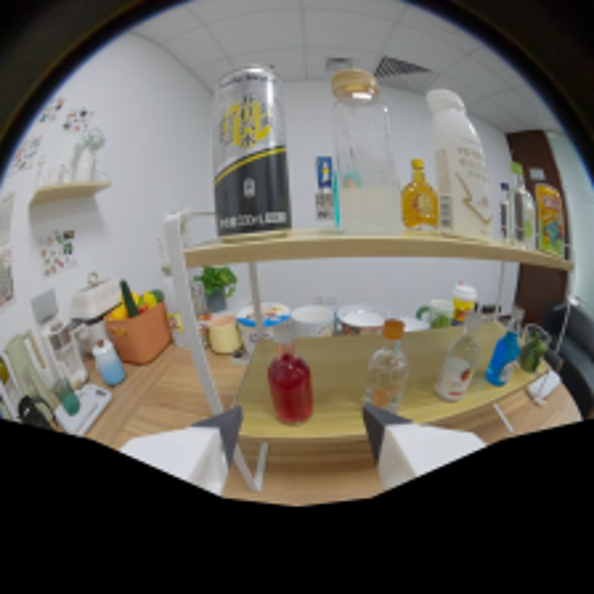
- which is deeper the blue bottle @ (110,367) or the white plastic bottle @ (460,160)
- the blue bottle
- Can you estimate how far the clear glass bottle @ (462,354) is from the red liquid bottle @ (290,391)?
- About 6.6 inches.
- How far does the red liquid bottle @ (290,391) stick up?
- It's 3.7 inches tall.
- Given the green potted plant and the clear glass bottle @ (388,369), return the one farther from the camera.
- The green potted plant is deeper.
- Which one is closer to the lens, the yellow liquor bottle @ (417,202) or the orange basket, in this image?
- The yellow liquor bottle, by the look of it.
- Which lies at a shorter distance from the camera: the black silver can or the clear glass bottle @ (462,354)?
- Going with the black silver can.
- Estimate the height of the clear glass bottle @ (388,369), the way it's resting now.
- Its top is 3.8 inches up.
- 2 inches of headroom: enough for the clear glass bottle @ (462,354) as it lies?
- No.
